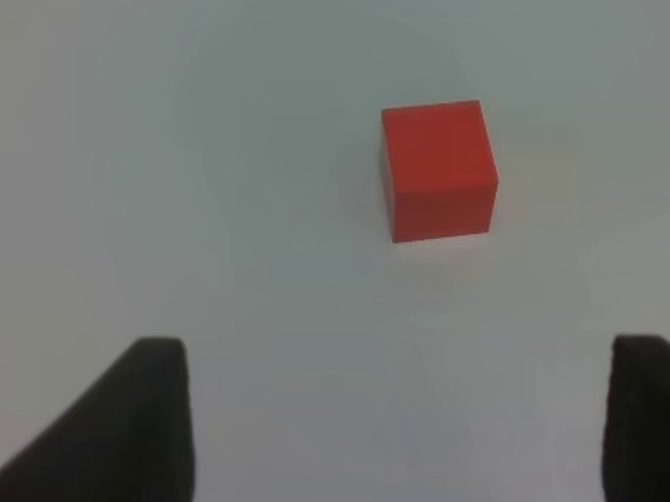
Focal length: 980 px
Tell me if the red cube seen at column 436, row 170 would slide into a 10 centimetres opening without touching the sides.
yes

